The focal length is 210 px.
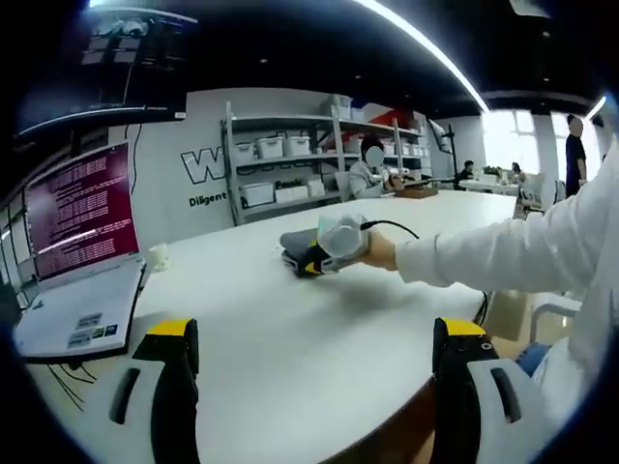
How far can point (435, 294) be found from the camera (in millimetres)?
324

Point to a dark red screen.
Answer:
(75, 208)

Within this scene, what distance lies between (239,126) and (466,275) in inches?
106.28

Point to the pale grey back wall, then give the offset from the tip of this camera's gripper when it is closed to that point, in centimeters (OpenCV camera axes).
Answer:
(164, 145), offset (-193.8, -118.4, 184.7)

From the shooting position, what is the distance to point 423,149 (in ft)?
13.251

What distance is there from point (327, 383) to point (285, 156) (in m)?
2.601

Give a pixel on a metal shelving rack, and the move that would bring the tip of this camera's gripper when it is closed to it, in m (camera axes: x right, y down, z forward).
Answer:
(290,155), offset (-0.290, -1.023, 2.320)

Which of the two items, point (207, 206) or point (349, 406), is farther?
point (207, 206)

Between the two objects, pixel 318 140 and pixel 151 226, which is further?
pixel 318 140

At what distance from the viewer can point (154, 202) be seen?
2021 millimetres

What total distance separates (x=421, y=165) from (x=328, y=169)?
111.64 inches

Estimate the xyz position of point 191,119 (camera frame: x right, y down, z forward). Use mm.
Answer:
(-1671, -1539, 2108)

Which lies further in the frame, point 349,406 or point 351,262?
point 351,262

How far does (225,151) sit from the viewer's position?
8.005 feet

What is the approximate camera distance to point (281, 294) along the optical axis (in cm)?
41.4

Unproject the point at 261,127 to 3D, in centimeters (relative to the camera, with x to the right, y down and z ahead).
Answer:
(-72.6, -146.3, 251.9)

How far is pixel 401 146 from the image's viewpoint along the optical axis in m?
3.607

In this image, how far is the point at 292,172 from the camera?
3095 millimetres

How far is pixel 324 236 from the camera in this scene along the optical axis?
327 mm

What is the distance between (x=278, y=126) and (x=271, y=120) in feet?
1.220
